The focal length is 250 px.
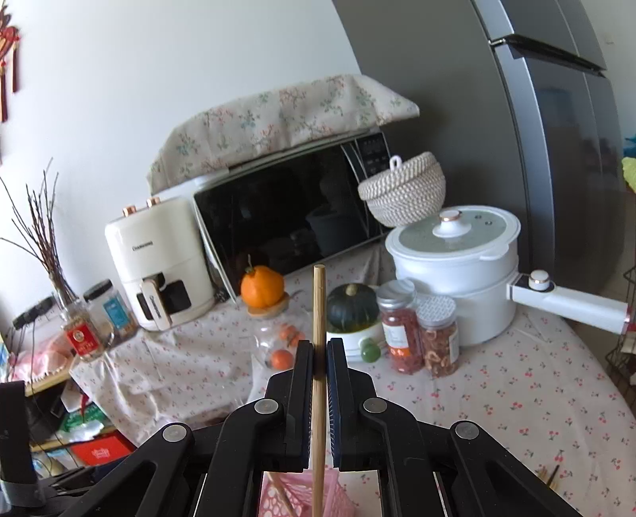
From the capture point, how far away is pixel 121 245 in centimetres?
57.4

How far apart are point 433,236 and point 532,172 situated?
29.9 centimetres

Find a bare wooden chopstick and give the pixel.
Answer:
(318,302)

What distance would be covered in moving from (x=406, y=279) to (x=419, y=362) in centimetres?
13.8

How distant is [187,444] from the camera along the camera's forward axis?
6.3cm

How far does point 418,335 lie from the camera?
416 millimetres

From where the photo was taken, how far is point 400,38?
619mm

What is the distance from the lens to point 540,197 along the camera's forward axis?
0.48m

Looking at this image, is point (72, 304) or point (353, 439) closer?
point (353, 439)

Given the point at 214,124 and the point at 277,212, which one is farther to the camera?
the point at 277,212

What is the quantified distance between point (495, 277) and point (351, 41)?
94.6cm

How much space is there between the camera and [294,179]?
609 mm

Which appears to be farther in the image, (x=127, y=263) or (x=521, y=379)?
(x=127, y=263)

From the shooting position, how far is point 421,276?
0.42 metres

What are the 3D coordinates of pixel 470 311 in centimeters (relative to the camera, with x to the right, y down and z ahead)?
(22.9, 6.7, 40.3)

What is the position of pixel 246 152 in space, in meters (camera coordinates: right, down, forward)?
(-0.143, -0.224, 0.534)

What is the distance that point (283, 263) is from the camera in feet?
2.15

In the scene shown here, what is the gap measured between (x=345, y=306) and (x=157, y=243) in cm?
44.1
